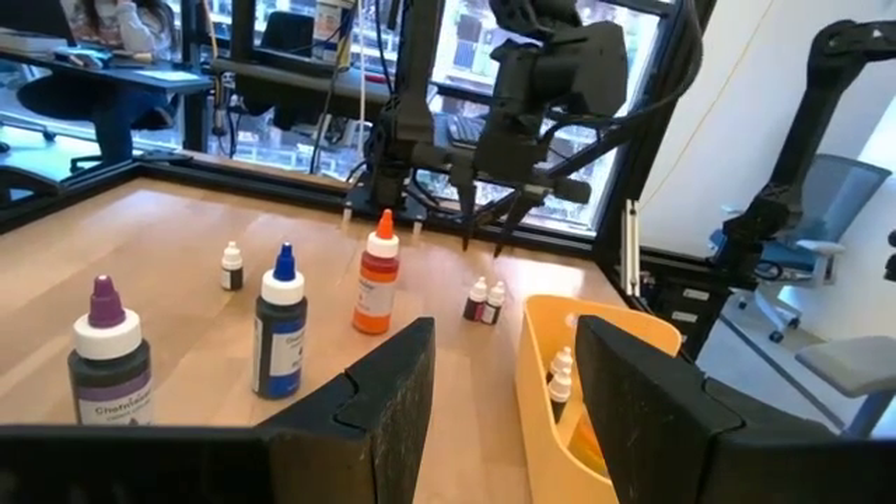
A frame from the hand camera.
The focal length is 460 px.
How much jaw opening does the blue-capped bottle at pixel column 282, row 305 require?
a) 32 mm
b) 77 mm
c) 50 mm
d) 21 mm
a
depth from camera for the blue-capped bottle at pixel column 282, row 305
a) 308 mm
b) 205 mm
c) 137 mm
a
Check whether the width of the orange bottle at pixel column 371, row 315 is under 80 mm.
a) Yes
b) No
a
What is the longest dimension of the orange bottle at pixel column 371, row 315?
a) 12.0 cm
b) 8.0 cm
a
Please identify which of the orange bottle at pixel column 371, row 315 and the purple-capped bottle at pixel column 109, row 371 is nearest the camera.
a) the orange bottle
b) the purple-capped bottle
b
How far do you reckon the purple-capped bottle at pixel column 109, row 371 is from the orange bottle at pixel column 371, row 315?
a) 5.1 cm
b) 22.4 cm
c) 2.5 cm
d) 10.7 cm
b
